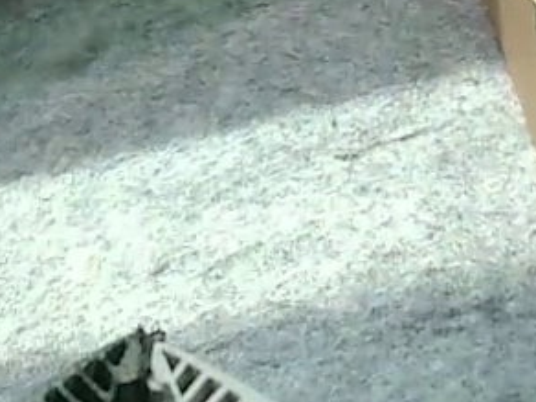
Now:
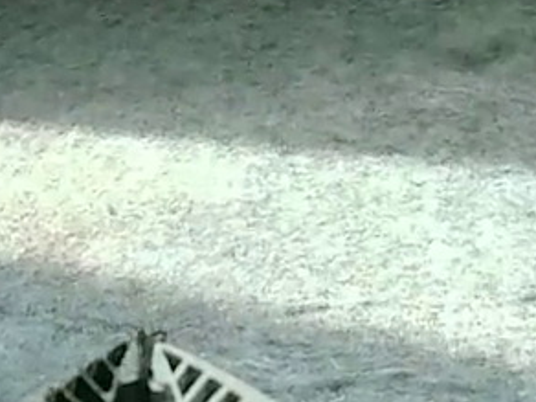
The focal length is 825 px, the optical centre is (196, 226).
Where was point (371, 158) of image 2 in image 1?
[2, 189]
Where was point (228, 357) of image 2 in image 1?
out of view
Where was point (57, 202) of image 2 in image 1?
out of view
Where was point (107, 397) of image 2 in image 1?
on the gripper
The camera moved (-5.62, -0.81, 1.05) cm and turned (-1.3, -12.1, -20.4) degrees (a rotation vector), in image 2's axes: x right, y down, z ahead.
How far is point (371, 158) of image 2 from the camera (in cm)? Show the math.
In image 1: (2, 189)
Lens distortion: small
Without the rotation = (2, 189) rotated by (1.3, 12.1, 20.4) degrees = (203, 138)
Shift in x = 203 - 371 = -168 px
Pixels from centre = 203 - 196 = 7 px
Depth = (focal length × move right - pixels from centre × move ahead) / shift = (825 × (-5.62) - 7 × 1.05) / (-168) = (-4636.5 - 7.35) / (-168) = -4643.85 / (-168) = 27.6 cm
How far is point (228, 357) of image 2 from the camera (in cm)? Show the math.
In image 1: out of view, so can't triangulate
Depth ≈ 23.4 cm
